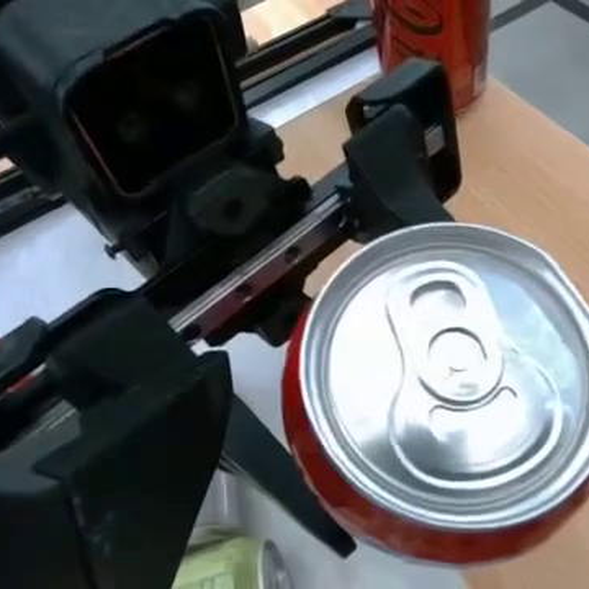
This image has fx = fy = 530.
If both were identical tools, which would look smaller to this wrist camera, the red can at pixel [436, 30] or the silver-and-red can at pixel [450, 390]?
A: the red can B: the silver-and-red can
A
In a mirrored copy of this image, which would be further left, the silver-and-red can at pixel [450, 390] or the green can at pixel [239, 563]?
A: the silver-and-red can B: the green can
A
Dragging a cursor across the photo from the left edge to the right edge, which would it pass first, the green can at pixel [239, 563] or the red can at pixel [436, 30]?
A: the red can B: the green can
B
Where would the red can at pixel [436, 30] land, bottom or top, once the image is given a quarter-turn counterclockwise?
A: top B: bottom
A
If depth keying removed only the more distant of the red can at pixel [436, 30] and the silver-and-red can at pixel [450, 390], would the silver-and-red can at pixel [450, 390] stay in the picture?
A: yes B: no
A
